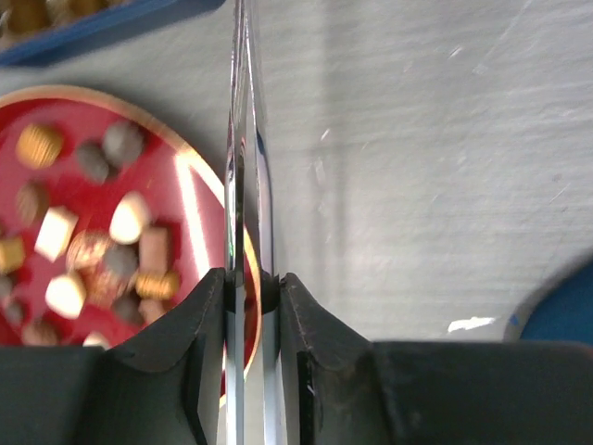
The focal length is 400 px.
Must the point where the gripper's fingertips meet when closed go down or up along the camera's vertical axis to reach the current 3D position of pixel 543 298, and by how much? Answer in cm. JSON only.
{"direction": "down", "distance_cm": 3.0}

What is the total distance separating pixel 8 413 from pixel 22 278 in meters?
0.405

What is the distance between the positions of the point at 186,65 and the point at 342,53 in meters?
0.103

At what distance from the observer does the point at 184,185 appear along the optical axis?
0.960 feet

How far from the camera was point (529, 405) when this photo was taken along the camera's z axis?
0.107ft

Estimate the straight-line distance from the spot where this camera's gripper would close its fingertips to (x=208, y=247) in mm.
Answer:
166

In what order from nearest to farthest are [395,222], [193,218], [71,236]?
[395,222], [193,218], [71,236]

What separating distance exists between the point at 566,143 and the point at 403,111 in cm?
9.2

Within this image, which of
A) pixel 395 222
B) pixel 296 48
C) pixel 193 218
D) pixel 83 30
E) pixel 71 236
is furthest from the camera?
pixel 71 236

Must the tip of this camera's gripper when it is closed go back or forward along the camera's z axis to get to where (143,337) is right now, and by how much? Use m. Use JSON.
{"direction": "back", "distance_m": 0.069}

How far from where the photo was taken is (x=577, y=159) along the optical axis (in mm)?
245

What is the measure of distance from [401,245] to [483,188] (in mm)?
61

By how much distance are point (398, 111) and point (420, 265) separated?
0.104 m

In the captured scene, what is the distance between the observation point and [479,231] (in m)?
0.268

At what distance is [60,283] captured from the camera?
32.5 centimetres

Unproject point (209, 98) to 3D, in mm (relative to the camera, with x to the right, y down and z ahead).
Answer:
(-60, -85, 271)

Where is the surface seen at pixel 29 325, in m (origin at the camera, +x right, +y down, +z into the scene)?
(-0.252, 0.098, 0.353)

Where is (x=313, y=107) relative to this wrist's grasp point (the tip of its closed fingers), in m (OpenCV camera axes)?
(0.028, -0.094, 0.112)

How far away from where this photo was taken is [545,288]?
273mm

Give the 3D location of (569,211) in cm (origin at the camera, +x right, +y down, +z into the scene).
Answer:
(16.3, -0.6, 25.5)

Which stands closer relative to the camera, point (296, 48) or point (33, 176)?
point (296, 48)

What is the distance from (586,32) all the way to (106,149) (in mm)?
296

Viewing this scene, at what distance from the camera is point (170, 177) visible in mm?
293

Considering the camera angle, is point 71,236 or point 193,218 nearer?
point 193,218

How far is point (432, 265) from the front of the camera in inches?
11.08

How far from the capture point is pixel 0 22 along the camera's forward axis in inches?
10.45

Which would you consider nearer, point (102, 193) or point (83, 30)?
point (83, 30)
